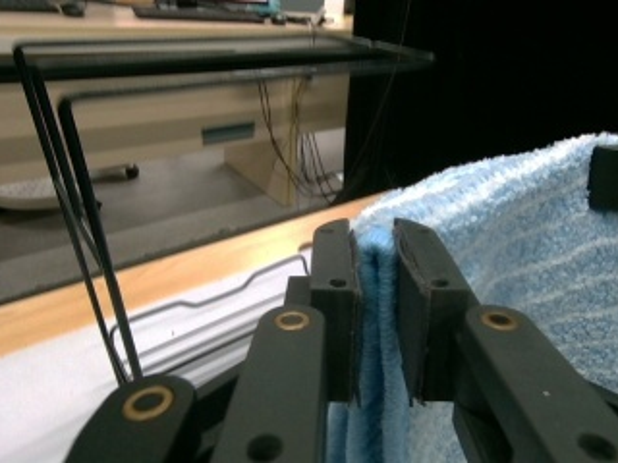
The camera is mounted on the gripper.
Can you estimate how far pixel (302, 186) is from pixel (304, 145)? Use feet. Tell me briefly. Going straight from pixel (304, 145) to pixel (302, 186) covers 0.6 ft.
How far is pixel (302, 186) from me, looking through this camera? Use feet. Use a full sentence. In this image, the depth of pixel (302, 186) is roughly 6.2 ft.
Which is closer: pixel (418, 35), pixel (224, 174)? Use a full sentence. Between pixel (418, 35) and pixel (224, 174), the lens is nearest to pixel (418, 35).
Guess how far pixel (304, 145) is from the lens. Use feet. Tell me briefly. The image puts pixel (304, 145) at a depth of 6.1 ft.
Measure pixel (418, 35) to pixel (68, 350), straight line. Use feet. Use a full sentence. The segment joining pixel (418, 35) and pixel (68, 350) has a length of 4.5 ft.
